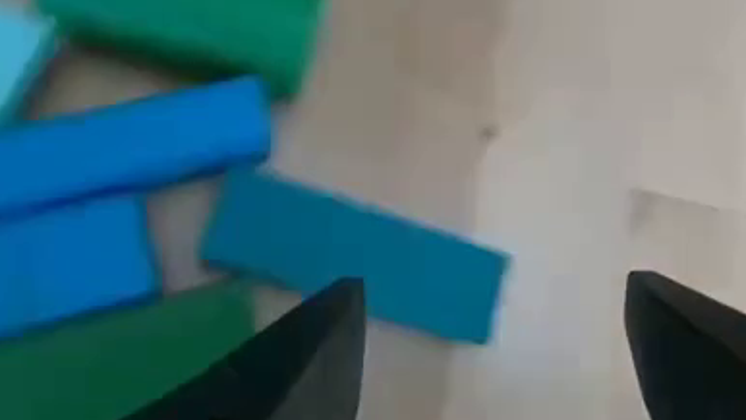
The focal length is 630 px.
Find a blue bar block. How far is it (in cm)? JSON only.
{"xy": [298, 237], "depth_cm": 14.6}
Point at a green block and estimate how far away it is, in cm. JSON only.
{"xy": [53, 382], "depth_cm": 12.8}
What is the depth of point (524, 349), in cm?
16.7
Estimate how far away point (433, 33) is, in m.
0.180
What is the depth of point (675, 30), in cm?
20.2
